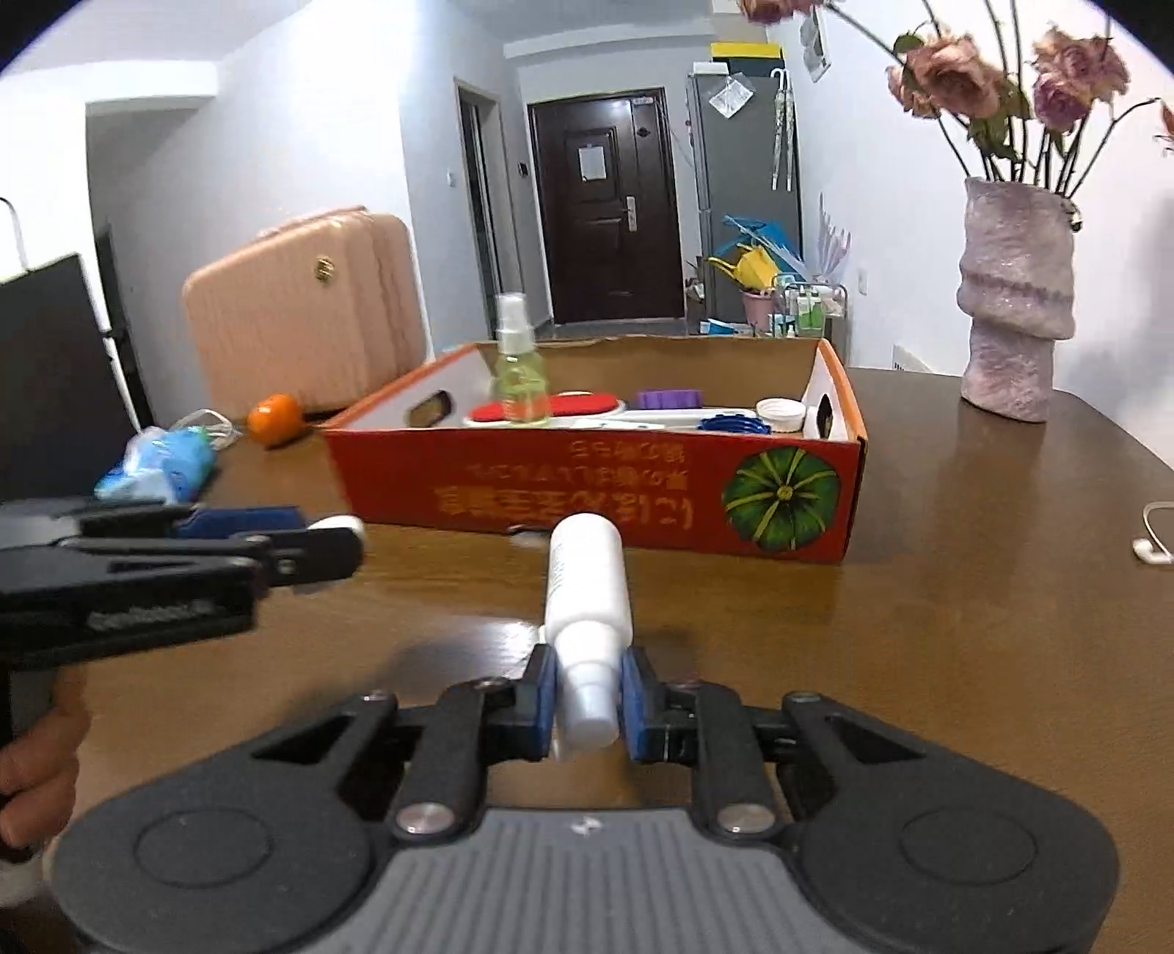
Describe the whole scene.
A gripper in the foreground holds a white bottle over a brown table, while a second gripper with a hand behind it comes in from the left. A red open box with assorted items sits on the table, with a pink case to its left and a vase of pink flowers to the right. Behind the table are white walls, a dark door and a tall grey appliance.
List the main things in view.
Grippers, white bottle, red box, green spray bottle, pink case, orange fruit, vase of flowers, earphone, door
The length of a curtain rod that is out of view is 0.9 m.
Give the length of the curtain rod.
0.9 m
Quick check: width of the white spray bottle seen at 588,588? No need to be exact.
3 centimetres wide.
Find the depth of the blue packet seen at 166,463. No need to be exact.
About 42 centimetres from the camera.
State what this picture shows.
A black gripper holds a white bottle above a wooden table, in front of a red cardboard box of small items.
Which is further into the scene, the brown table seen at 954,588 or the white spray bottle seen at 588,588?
the brown table
